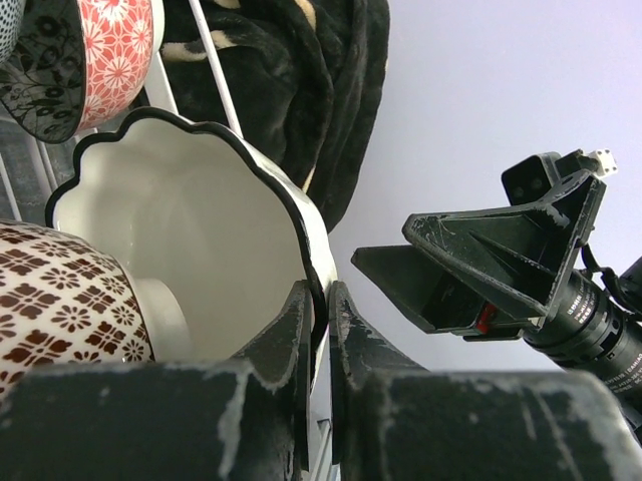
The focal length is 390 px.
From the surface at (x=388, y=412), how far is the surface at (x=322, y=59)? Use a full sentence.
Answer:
A string stretched from the surface at (x=388, y=412) to the surface at (x=322, y=59) would measure 38.2 centimeters.
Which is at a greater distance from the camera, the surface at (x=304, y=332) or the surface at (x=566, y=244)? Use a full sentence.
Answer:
As for the surface at (x=304, y=332) and the surface at (x=566, y=244), the farther away is the surface at (x=566, y=244).
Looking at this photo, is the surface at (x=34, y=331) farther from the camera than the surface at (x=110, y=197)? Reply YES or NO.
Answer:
NO
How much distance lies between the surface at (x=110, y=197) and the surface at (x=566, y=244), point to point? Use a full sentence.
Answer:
The surface at (x=110, y=197) and the surface at (x=566, y=244) are 22.9 centimeters apart.
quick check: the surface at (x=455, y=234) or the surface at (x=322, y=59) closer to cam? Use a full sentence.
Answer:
Measured from the camera, the closer of the surface at (x=455, y=234) and the surface at (x=322, y=59) is the surface at (x=455, y=234).
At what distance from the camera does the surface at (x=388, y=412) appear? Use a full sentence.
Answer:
The range from the camera to the surface at (x=388, y=412) is 3.5 centimeters.
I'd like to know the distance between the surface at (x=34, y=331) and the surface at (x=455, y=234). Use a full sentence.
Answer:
The straight-line distance between the surface at (x=34, y=331) and the surface at (x=455, y=234) is 18.5 centimeters.
